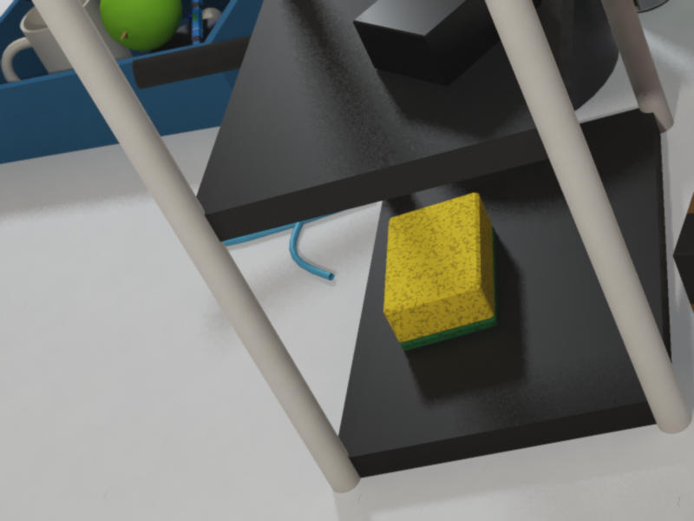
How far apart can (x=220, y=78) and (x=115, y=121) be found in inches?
19.94

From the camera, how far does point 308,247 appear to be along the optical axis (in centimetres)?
101.9

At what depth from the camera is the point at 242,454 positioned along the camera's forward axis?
34.59 inches

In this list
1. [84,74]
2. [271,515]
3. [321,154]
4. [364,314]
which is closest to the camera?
[84,74]

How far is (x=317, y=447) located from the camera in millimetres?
796

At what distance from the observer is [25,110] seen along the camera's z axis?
126.3cm

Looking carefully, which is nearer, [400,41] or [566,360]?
[400,41]

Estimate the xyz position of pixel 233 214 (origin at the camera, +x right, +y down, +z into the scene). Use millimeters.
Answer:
(-55, -22, 709)

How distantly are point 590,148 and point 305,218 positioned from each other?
30.0 centimetres

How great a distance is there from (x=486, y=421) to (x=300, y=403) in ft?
0.333

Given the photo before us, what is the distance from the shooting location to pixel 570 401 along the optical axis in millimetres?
775

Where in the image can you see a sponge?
[441,273]

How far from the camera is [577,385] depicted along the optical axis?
78.2cm

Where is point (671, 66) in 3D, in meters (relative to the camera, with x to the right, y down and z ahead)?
(0.224, -0.134, 1.006)

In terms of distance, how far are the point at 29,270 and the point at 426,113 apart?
21.41 inches

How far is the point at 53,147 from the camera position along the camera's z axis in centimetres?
128.5

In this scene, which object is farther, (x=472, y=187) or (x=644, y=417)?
(x=472, y=187)

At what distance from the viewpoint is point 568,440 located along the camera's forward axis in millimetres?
779
